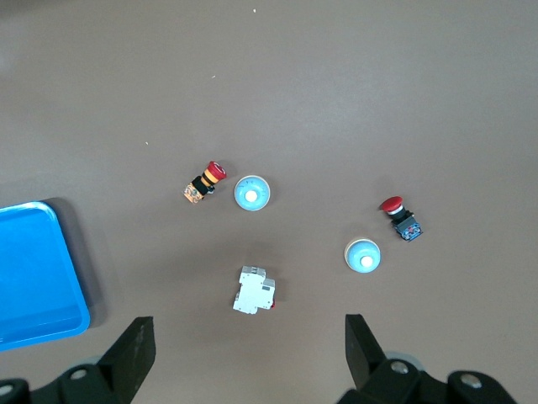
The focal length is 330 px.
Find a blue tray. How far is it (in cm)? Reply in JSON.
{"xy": [44, 307], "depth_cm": 63.5}
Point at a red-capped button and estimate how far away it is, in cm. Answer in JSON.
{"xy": [392, 202], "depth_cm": 56.3}
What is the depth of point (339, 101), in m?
0.563
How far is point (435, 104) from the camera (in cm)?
56.0
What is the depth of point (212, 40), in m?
0.551
